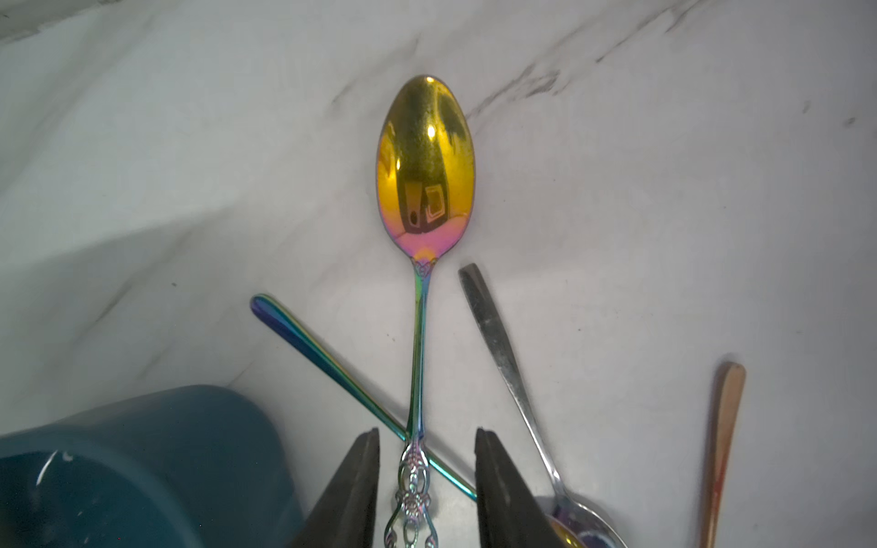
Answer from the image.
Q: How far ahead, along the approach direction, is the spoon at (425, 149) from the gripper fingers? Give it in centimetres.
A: approx. 6.2 centimetres
